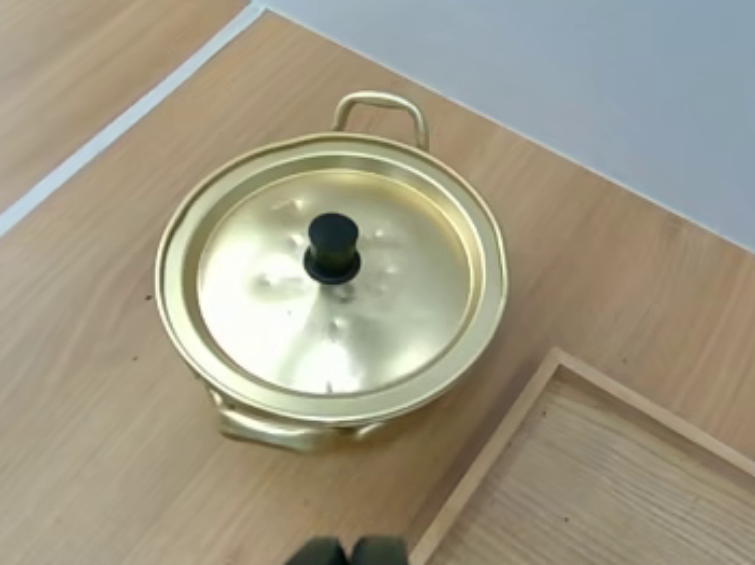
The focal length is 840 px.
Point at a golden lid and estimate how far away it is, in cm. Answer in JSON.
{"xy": [259, 298], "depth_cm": 39.2}
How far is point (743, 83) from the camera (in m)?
0.442
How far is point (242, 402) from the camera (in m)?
0.359
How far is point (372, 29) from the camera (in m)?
0.563
